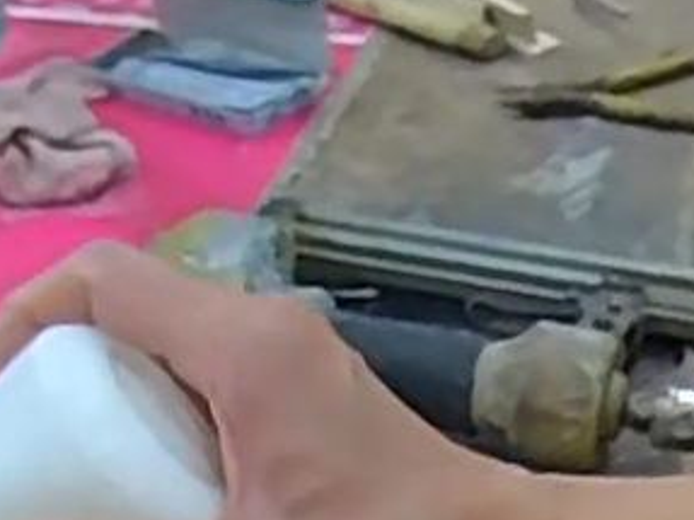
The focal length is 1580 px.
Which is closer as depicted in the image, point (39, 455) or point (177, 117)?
point (39, 455)

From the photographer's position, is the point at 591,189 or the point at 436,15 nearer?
the point at 591,189

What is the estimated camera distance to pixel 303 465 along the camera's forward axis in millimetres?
339

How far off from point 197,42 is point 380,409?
0.555 meters

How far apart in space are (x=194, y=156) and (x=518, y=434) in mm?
298

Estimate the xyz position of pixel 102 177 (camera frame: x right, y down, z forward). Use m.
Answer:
(-0.121, -0.041, 0.783)

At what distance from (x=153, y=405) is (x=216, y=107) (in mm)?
505

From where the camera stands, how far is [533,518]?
1.160 ft

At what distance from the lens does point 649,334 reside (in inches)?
24.91

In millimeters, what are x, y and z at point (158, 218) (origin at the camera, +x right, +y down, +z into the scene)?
(-94, -20, 782)

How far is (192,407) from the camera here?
35.6 centimetres

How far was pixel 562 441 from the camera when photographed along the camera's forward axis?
1.831 feet

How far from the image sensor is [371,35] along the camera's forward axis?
0.924m

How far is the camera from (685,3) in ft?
3.029

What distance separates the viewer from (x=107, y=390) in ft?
1.123

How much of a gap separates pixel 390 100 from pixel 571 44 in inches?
4.48

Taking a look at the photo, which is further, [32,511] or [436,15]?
[436,15]

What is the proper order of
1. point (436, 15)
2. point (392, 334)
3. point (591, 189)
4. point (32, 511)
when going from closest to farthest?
point (32, 511) → point (392, 334) → point (591, 189) → point (436, 15)

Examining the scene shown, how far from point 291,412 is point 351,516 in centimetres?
2.6

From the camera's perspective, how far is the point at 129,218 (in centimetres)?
77.3

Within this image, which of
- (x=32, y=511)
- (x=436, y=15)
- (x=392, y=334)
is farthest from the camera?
(x=436, y=15)

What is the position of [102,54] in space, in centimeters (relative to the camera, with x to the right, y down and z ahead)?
(-13.8, -11.6, 89.5)

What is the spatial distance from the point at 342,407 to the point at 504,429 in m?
0.231
